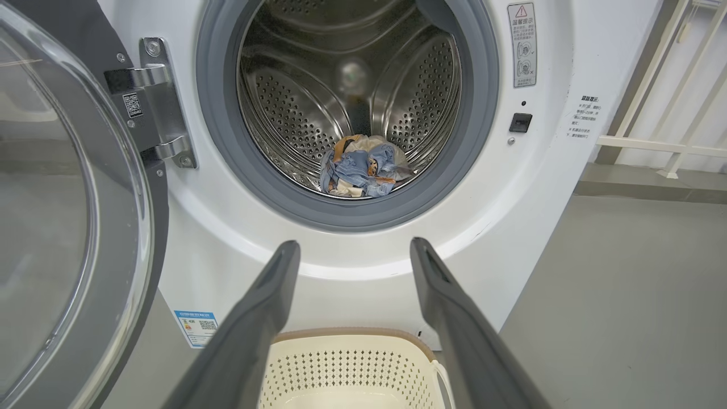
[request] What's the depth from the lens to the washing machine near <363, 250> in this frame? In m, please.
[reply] 0.39
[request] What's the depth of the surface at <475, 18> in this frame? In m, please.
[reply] 0.25
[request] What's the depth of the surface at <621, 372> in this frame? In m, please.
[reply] 0.50
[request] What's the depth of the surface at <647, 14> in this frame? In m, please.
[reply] 0.23
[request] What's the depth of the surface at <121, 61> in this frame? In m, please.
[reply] 0.21
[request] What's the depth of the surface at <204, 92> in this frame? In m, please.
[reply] 0.27
